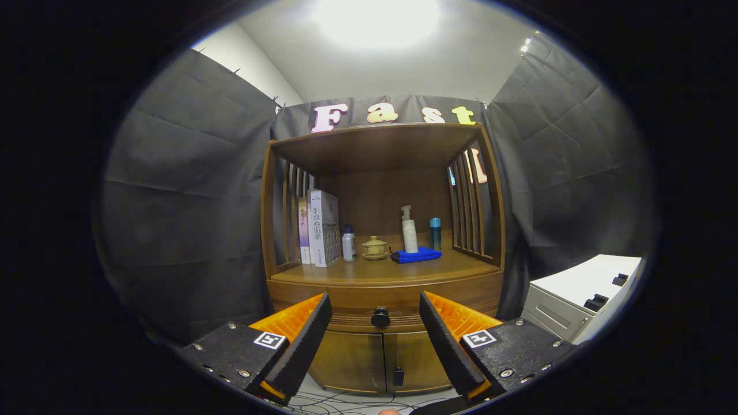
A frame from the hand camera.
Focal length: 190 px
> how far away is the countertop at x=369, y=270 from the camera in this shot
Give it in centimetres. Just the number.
47.0
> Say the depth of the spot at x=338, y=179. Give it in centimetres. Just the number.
74.9
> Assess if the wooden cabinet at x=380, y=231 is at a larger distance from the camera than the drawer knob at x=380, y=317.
Yes.
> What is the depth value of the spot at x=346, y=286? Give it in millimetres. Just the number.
359
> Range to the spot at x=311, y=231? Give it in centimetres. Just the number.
55.6
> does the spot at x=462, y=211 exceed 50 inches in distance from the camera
No.
